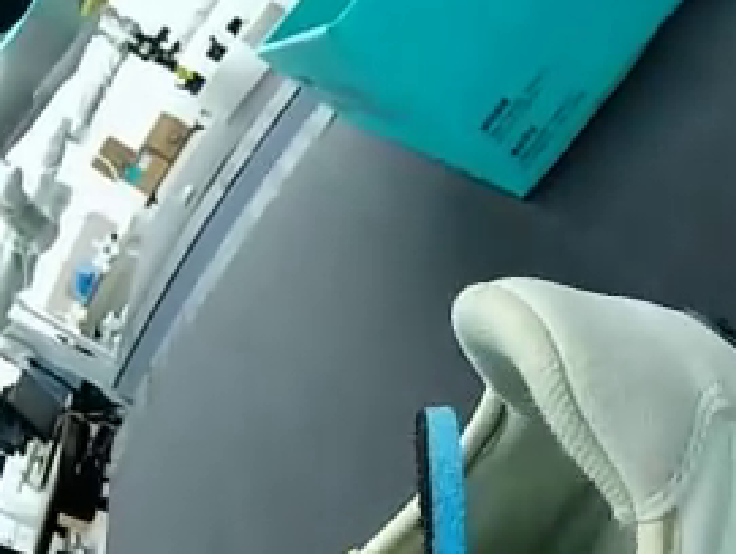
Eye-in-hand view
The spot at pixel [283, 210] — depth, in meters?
Around 0.679 meters.
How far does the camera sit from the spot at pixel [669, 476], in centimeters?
Around 7.3 centimeters.
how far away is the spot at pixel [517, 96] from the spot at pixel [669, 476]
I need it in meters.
Around 0.238 meters.
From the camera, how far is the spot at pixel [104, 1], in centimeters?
Around 22.4 centimeters.
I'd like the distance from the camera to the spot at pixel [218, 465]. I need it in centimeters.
Around 46.6 centimeters.
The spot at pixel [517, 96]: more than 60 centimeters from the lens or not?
Nope.
